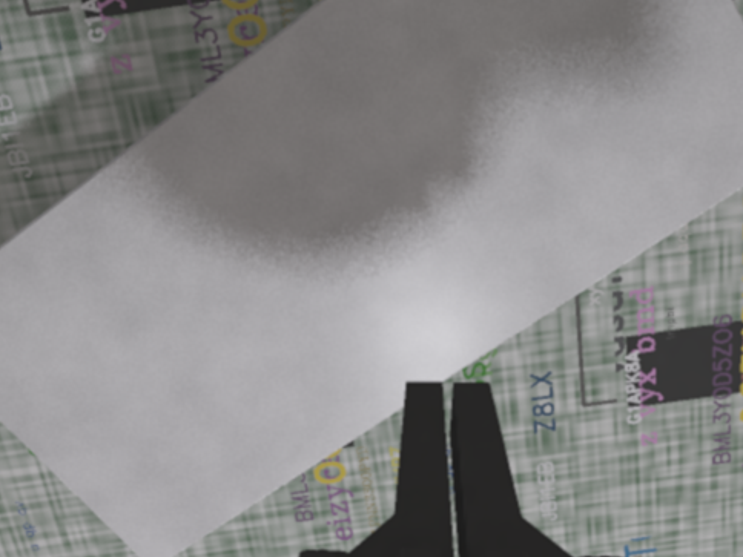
Compared with the jaws, is the box at [372, 200] on the left or the right?
Left.
Would a 9.9 cm advance of the TCP along its approach vector fall short of the box at [372, 200]? Write 1 for yes and 0 for no.
0
my fingertips and the surface at [3, 68], less than 31 cm apart? Write 1 for yes and 0 for no.
1
How far ahead, along the approach direction, is the surface at [85, 128] from the gripper fingers?
11.0 cm.
does the gripper need to shift left to line up with the surface at [85, 128]
Write 1 for yes and 0 for no.
1
